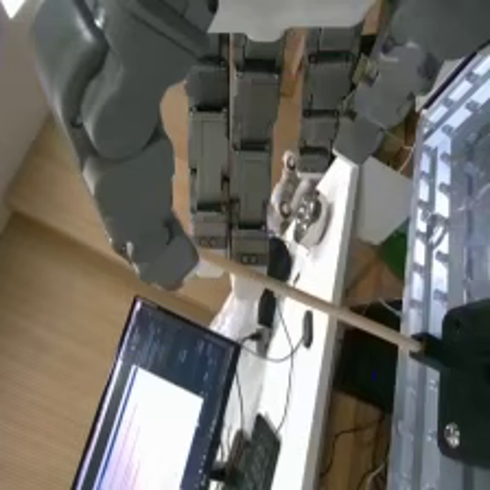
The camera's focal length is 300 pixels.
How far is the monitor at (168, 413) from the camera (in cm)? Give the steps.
Physical span: about 32.0 cm
Opposite edges: (105, 393), (220, 431)
Span in the image = sqrt((220 - 105)^2 + (431 - 393)^2) = 121 px
Distance = focal length * physical span / span in the image = 300 * 32.0 / 121 = 79.3 cm
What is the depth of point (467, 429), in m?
0.17
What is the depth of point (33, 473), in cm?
209.8
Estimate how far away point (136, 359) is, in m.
0.83
